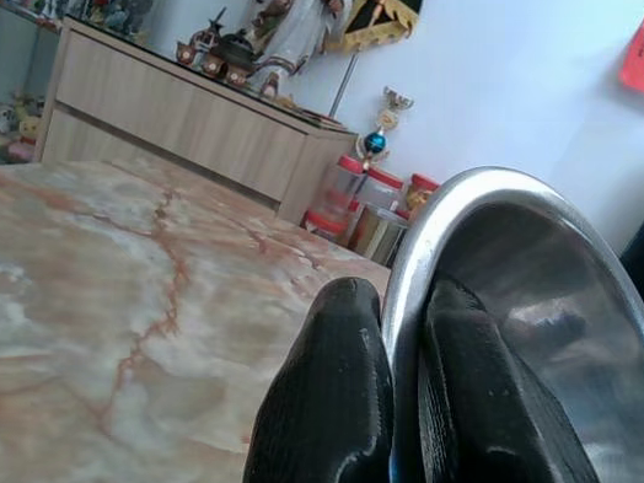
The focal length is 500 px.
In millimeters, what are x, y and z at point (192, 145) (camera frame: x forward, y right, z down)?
(1081, -271, -200)

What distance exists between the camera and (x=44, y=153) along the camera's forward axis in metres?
1.18

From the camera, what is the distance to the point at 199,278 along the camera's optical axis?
0.55m

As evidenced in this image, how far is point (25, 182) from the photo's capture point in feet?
2.00

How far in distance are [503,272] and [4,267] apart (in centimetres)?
42.0

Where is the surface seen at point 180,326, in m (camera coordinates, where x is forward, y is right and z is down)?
(0.442, -0.123, 0.075)

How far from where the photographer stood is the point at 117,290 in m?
0.46

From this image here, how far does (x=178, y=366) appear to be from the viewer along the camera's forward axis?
0.39 metres

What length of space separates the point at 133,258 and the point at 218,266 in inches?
4.02

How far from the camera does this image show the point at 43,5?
1484 millimetres

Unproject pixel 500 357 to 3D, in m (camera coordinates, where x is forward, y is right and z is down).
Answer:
(0.067, 0.025, 0.016)

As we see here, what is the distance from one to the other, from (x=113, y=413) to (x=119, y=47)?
959 mm

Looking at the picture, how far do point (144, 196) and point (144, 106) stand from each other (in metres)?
0.43

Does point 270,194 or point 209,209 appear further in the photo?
point 270,194

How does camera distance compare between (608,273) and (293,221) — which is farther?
(293,221)

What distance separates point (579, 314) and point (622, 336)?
1.4cm

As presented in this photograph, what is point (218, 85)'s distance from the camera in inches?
41.08

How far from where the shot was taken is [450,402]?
6.2 cm

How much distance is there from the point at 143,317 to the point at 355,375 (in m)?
0.40

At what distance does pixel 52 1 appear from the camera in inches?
58.30

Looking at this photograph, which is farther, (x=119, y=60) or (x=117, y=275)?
(x=119, y=60)

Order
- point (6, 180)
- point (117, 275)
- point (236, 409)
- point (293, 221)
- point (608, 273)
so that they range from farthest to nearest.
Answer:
point (293, 221) → point (6, 180) → point (117, 275) → point (236, 409) → point (608, 273)

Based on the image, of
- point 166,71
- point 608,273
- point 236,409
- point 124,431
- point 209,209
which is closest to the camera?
point 608,273
